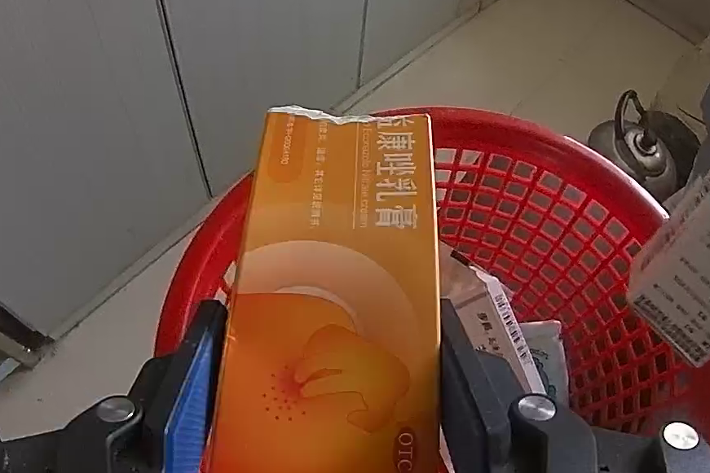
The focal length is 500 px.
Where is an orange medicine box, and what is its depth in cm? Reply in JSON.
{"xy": [327, 396], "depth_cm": 9.5}
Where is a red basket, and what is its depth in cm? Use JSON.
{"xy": [535, 208], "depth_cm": 21.8}
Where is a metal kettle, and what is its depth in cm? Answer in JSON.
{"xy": [635, 146], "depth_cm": 86.0}
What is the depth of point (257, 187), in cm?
12.6
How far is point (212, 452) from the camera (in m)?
0.089
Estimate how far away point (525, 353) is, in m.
0.189
